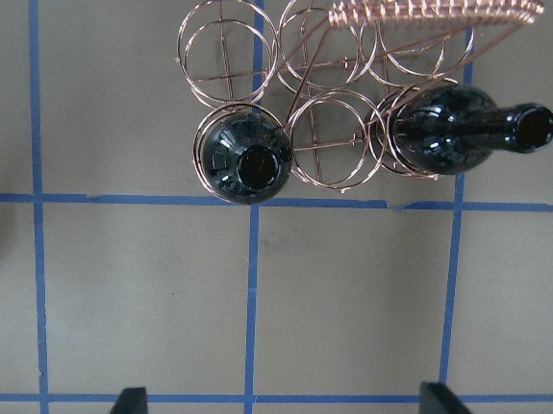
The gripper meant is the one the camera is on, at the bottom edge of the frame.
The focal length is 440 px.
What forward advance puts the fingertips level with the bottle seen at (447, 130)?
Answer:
Roughly 7.1 in
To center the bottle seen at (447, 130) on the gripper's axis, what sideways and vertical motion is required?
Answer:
5.4 in to the right / 4.6 in up
